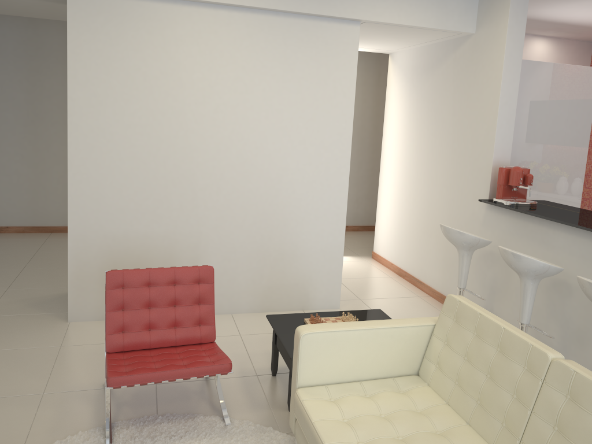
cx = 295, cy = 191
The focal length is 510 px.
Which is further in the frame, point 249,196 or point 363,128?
point 363,128

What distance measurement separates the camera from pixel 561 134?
505cm

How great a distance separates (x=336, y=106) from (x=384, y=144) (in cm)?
221

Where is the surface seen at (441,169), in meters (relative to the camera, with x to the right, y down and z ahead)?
(1.56, -0.24, 5.48)

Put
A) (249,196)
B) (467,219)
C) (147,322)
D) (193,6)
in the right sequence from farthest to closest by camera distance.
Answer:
(467,219) > (249,196) > (193,6) > (147,322)

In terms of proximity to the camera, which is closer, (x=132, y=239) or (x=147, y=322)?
(x=147, y=322)

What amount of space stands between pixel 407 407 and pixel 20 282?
4.37 m

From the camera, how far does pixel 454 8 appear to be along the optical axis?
486 cm

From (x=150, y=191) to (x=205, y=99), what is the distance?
929 mm

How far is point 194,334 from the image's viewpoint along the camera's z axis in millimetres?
3364

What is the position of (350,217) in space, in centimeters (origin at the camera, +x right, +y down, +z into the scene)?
(93, 43, 875)

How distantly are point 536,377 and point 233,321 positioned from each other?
2944mm

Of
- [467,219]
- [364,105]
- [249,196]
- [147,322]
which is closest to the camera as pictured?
[147,322]

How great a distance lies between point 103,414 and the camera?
3102 millimetres

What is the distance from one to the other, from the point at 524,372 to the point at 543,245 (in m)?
2.10

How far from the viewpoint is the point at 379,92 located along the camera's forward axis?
28.1ft

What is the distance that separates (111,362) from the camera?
302cm

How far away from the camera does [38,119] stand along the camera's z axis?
720cm

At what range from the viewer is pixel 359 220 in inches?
347

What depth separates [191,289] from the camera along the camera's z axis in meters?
3.40

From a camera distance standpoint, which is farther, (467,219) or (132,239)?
(467,219)

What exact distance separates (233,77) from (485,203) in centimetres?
258

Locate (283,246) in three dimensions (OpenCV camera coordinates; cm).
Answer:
(-12, 52, 483)
